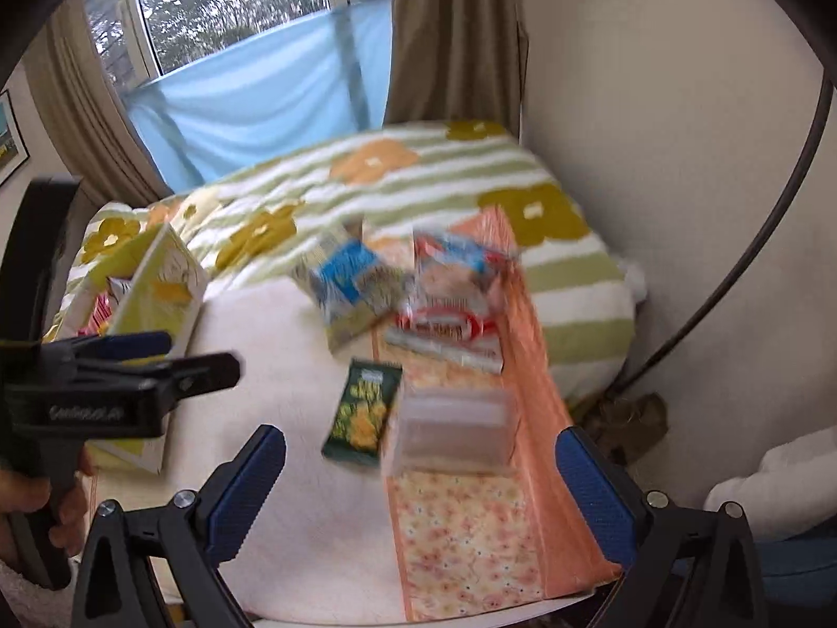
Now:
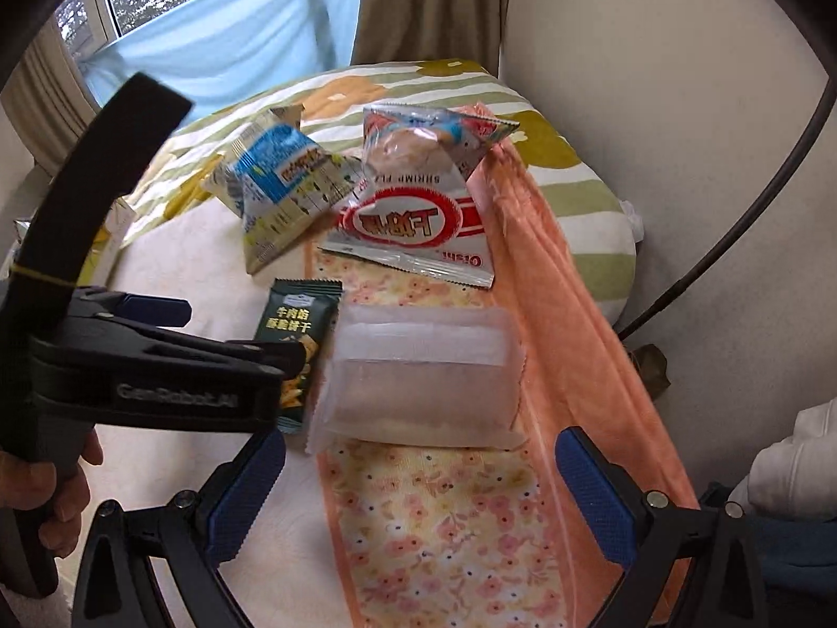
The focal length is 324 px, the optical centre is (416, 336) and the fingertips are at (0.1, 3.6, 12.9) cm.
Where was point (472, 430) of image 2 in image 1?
[484, 464]
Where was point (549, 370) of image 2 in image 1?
[531, 429]
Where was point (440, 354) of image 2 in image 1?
[466, 418]
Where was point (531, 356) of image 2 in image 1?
[523, 419]
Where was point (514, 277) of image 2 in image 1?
[514, 368]
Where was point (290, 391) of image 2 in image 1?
[369, 437]
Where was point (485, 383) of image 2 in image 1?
[493, 436]
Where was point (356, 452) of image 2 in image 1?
[411, 476]
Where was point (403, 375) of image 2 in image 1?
[443, 430]
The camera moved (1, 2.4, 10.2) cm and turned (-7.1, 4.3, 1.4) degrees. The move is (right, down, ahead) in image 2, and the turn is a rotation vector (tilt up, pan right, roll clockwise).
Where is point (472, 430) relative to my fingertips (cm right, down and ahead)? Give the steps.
Same point in image 1: (484, 464)
Lens distortion: too large to triangulate
Estimated depth ≈ 14.1 cm
Right of the camera = (x − centre x) × depth / focal length = (472 − 416) × 14.1 / 324 = 2.4 cm
Down from the camera = (y − centre y) × depth / focal length = (430 − 336) × 14.1 / 324 = 4.1 cm
Offset = (right, down, depth) − fingertips = (2.4, 4.1, 14.1) − (0.1, 3.6, 12.9) = (2.3, 0.5, 1.2) cm
Between the fingers? maybe
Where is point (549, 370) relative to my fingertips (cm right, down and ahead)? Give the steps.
Same point in image 1: (531, 429)
Lens distortion: too large to triangulate
Estimated depth ≈ 14.4 cm
Right of the camera ≈ 6.3 cm
Down from the camera ≈ 1.6 cm
Offset = (right, down, depth) − fingertips = (6.3, 1.6, 14.4) − (0.1, 3.6, 12.9) = (6.2, -2.0, 1.5) cm
Between the fingers? no
